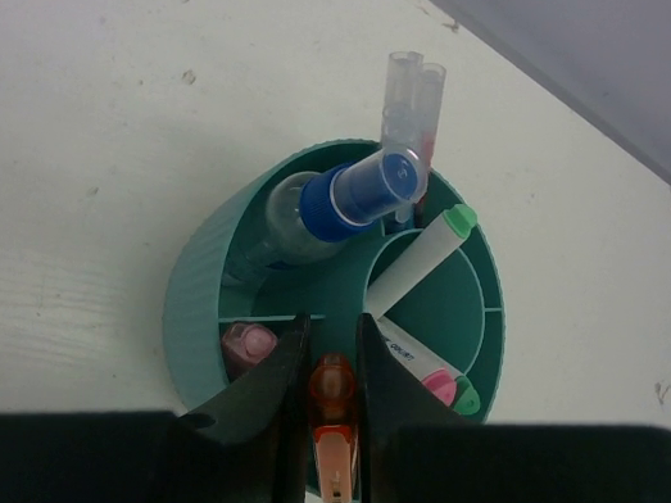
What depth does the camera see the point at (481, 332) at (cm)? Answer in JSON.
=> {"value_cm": 19.6}
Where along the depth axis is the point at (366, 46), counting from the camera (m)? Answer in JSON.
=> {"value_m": 0.355}
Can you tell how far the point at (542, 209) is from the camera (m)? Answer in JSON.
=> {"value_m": 0.440}
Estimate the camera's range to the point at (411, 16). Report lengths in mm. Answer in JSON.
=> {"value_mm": 387}
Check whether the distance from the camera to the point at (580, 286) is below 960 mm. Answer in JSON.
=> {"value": true}
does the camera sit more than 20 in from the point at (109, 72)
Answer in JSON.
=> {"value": false}
